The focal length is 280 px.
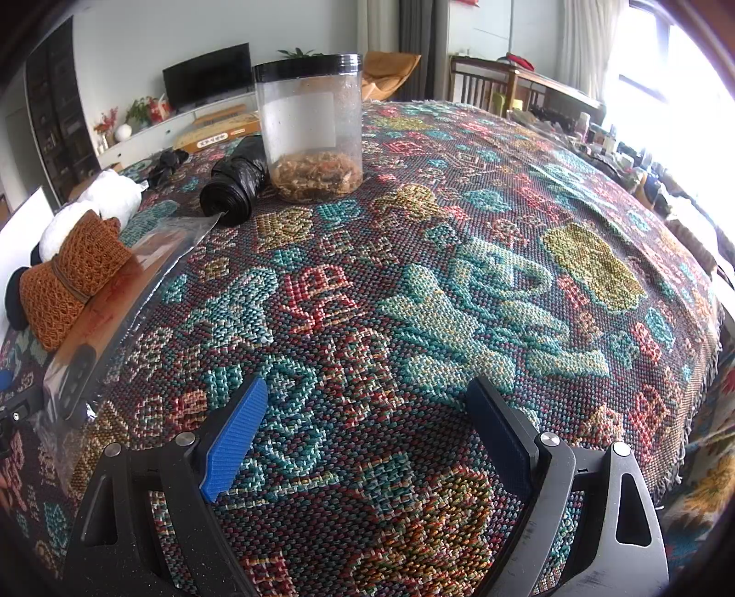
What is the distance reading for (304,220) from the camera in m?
0.198

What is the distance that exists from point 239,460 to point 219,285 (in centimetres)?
11.2

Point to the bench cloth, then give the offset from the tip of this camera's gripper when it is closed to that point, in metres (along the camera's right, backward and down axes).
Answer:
(414, 285), offset (0.026, -0.023, -0.047)

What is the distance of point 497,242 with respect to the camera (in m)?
0.181

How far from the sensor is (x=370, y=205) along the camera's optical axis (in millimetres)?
207

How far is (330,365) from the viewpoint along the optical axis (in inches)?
4.85

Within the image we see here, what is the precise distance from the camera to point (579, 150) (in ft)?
1.564

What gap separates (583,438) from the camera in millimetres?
92

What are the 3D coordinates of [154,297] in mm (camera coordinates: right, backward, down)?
(-140, -153, -4)

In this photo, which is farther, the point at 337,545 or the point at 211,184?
the point at 211,184

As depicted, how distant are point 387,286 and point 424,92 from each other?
2635 mm

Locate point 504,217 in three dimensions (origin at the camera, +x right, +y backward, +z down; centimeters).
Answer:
(11.5, -20.4, -7.1)

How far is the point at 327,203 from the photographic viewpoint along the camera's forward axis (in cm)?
21.4

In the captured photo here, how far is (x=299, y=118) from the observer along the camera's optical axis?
166mm

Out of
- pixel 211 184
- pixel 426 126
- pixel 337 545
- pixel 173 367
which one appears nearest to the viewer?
pixel 337 545

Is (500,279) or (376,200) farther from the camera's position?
(376,200)

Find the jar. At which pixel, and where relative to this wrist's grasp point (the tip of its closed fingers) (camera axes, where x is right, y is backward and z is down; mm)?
[313,129], offset (-38, -44, -162)

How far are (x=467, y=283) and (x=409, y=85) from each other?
2.617 metres

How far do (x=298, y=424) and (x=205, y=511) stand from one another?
0.209 ft
